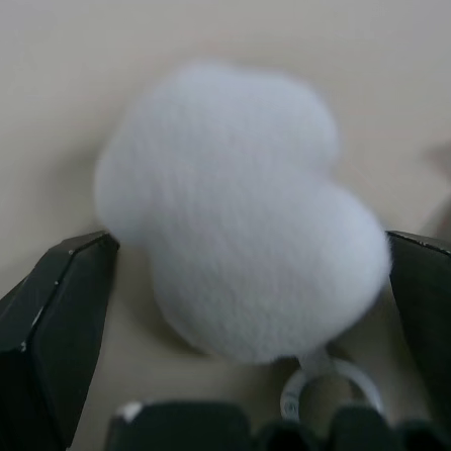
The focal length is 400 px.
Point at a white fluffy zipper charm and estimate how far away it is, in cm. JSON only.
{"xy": [239, 209], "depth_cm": 7.5}
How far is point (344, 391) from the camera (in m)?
0.089
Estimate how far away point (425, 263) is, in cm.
8.0
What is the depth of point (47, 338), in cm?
6.2
